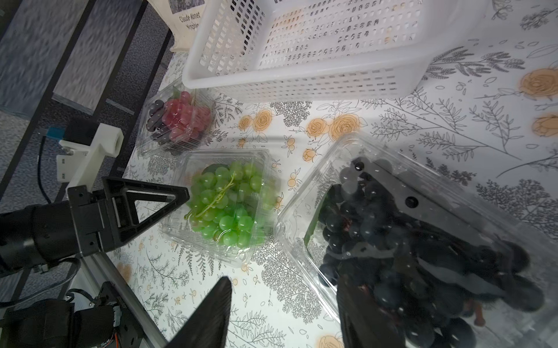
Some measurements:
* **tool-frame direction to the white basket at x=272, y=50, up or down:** up
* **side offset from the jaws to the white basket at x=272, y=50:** left by 21 millimetres
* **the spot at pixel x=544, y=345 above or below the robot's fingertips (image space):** below
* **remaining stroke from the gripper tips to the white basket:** 371 millimetres
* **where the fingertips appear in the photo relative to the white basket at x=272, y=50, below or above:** below
